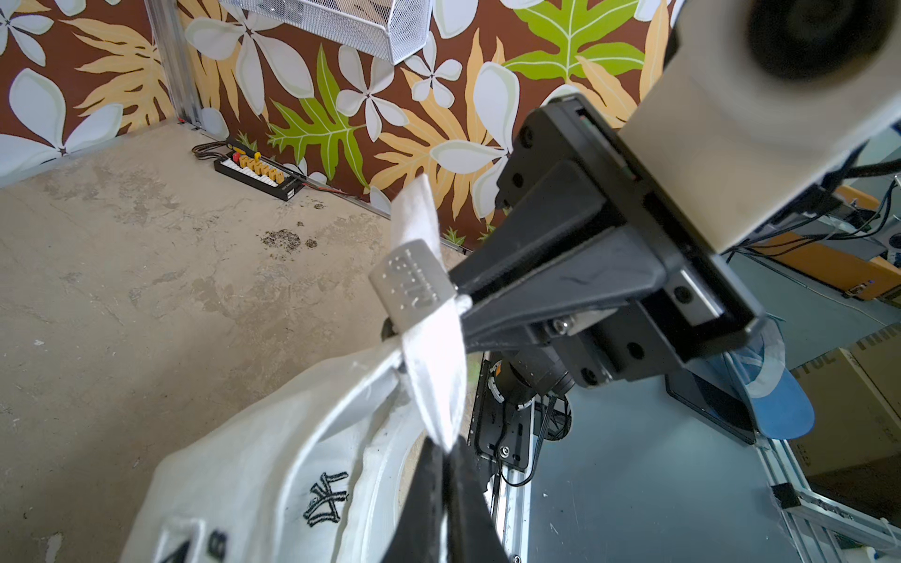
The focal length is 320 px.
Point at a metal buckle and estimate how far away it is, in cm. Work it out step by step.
Position in the image: (414, 288)
Endpoints: (388, 254), (430, 315)
Span in pixels = √((430 − 388)² + (315 − 254)²) = 74 px
Real span ≈ 2.1 cm
Distance = focal length × real span ÷ span in pixels = 320 × 2.1 ÷ 74 = 9.1 cm
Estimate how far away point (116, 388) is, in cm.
32.6
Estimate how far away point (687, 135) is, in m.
0.09
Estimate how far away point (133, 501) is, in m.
0.28
